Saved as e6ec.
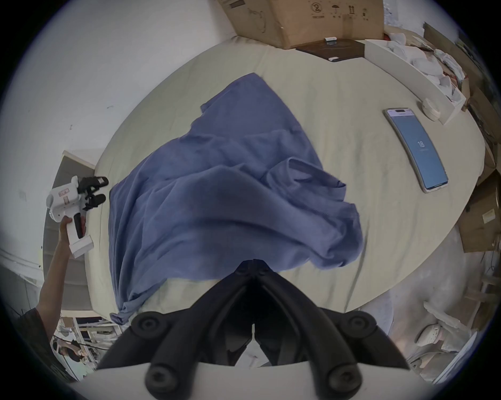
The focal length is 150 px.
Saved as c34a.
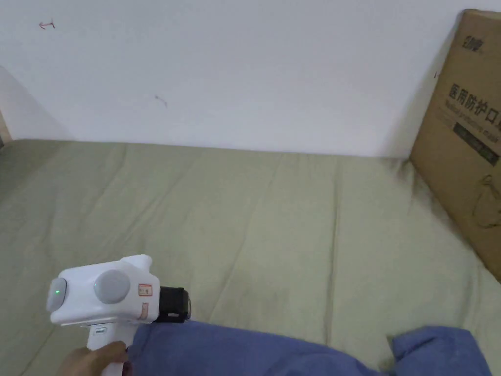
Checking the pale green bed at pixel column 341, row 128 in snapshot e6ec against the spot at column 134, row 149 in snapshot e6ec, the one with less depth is the pale green bed at pixel column 341, row 128 in snapshot e6ec.
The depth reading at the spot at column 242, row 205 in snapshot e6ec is 8 inches.
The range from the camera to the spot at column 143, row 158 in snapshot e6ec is 14 inches.
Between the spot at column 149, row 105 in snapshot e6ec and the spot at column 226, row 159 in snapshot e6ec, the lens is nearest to the spot at column 226, row 159 in snapshot e6ec.
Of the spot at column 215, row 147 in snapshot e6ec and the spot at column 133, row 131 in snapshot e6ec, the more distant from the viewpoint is the spot at column 133, row 131 in snapshot e6ec.
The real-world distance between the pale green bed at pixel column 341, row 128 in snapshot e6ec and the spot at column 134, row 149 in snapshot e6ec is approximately 24 inches.
